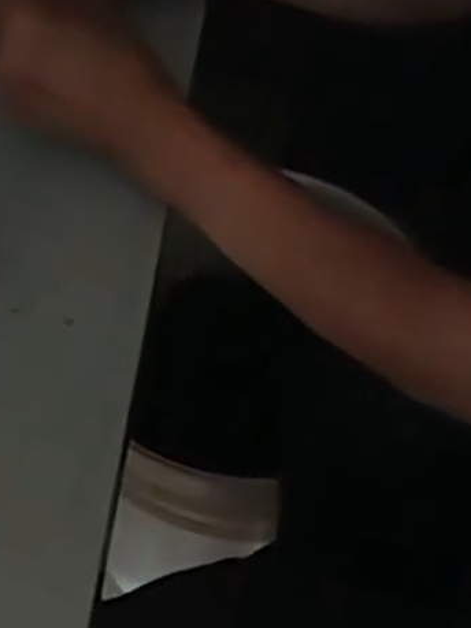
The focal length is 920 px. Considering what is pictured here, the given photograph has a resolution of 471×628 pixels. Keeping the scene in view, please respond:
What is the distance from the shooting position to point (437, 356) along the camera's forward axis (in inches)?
16.95

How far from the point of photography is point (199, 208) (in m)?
0.453

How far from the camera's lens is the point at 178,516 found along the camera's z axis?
0.672m

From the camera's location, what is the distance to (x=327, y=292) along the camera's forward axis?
0.439 metres

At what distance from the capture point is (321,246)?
43.4 cm

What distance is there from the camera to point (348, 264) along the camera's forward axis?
0.432m

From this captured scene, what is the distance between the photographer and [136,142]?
1.488 ft

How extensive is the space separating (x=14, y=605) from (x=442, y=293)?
22.8cm

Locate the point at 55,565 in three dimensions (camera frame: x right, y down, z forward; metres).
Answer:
(-0.074, 0.104, 0.379)

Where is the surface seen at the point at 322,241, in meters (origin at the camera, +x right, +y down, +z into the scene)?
(0.040, -0.034, 0.434)

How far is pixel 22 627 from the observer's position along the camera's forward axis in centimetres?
36.5

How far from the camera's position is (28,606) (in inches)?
14.51

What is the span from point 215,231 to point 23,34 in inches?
5.34

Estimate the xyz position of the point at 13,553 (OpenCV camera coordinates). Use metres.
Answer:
(-0.092, 0.099, 0.378)
